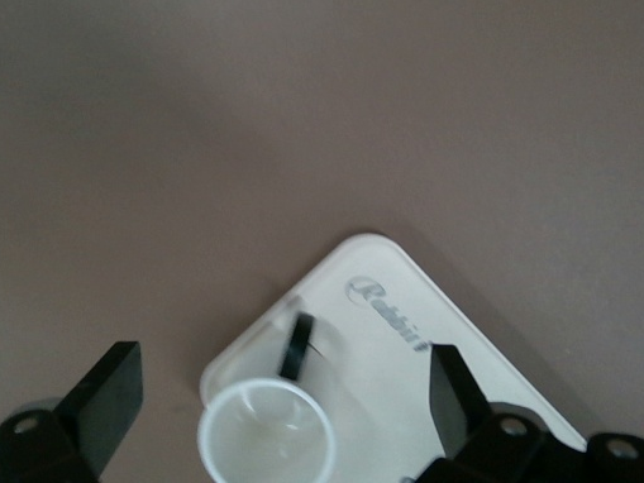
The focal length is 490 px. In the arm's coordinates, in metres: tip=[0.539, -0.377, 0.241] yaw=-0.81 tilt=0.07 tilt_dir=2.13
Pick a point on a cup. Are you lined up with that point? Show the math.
Cup: pixel (266, 434)
Spot straight below the gripper: (325, 237)
Error right in the picture ≈ -0.051 m
Error up in the picture ≈ -0.160 m
Picture right, in the arm's axes = (cos(yaw), sin(yaw)) = (cos(-0.81), sin(-0.81)) = (0.689, -0.724)
Picture up, in the arm's axes = (-sin(yaw), cos(yaw)) = (0.724, 0.689)
Move = error right × picture right + error up × picture up = -0.051 × (0.689, -0.724) + (-0.160) × (0.724, 0.689) = (-0.151, -0.073) m
New position = tip + move = (0.539, -0.377) + (-0.151, -0.073) = (0.388, -0.450) m
Length of the move = √((-0.151)² + (-0.073)²) = 0.168 m
Lined up (within 0.02 m)? 0.168 ≥ 0.02, so no
